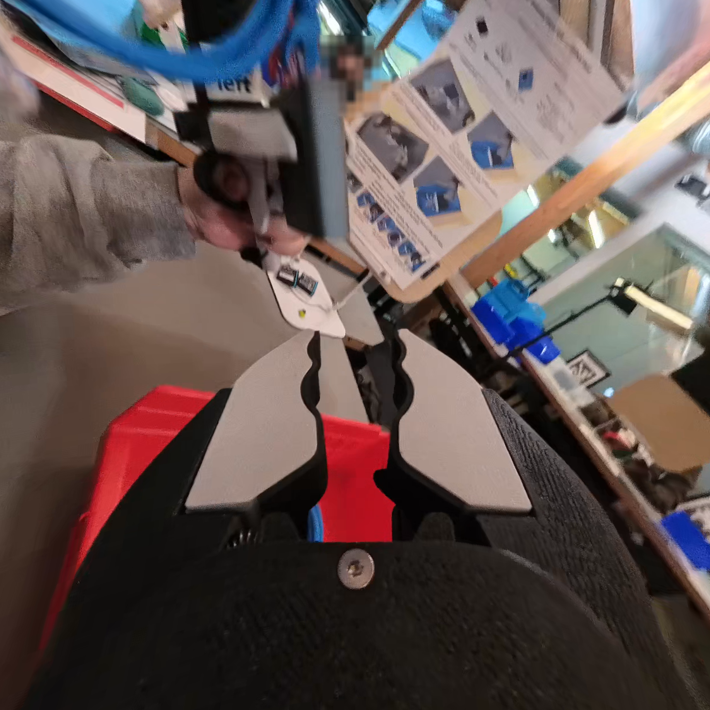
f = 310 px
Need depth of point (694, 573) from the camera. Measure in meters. approximately 1.18 meters
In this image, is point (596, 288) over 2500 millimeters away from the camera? yes
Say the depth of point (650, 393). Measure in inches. approximately 48 inches
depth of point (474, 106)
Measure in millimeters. approximately 520 millimeters
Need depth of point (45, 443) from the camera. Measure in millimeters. approximately 242 millimeters
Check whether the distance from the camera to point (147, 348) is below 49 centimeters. yes
